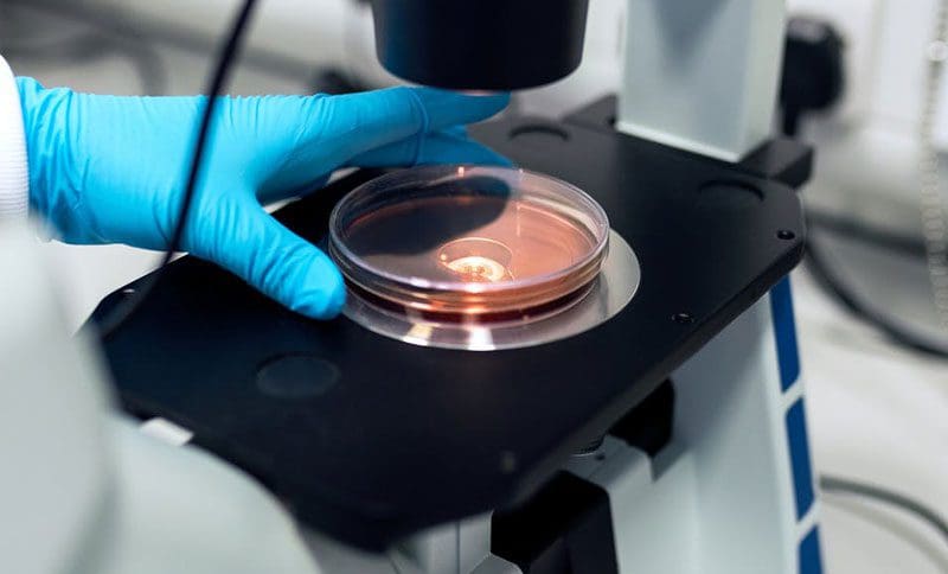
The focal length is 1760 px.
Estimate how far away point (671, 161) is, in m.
0.686
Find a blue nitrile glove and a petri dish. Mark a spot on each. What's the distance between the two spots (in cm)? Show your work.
Blue nitrile glove: pixel (238, 171), depth ≈ 61.6 cm
Petri dish: pixel (469, 244), depth ≈ 62.5 cm
Difference in the image plane ≈ 8.5 cm
Depth difference = 62.5 - 61.6 = 0.9 cm
Total distance = √(difference in the image plane² + depth difference²) = √(8.5² + 0.9²) = 8.5 cm
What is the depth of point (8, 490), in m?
0.393
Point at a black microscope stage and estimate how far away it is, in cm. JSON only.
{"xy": [454, 403], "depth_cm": 54.1}
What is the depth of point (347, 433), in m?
0.527
